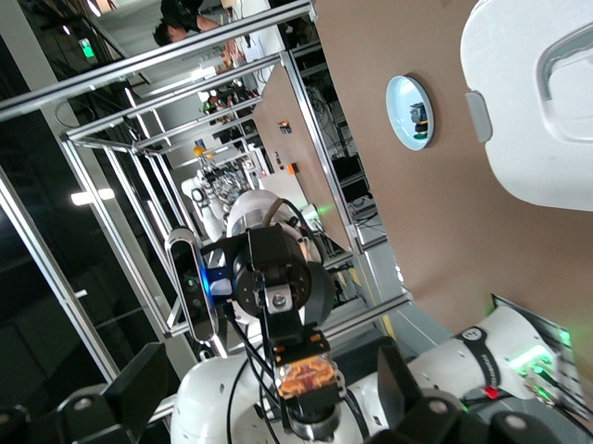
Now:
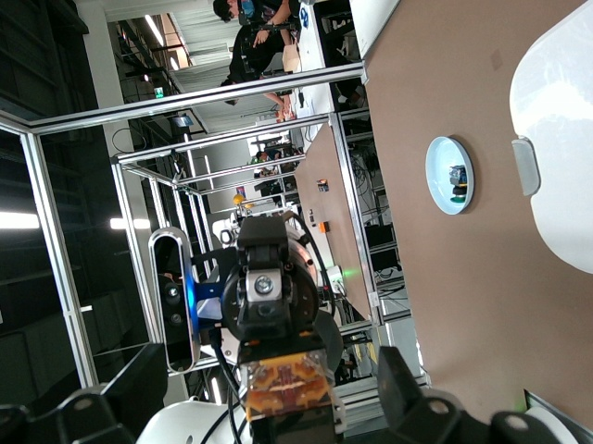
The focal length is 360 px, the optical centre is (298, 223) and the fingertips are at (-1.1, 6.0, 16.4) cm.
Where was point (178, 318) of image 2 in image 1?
[197, 302]
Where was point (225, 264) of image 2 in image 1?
[229, 252]
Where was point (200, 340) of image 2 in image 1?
[217, 314]
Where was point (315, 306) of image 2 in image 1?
[309, 281]
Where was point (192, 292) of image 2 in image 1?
[206, 281]
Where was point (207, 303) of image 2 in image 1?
[217, 284]
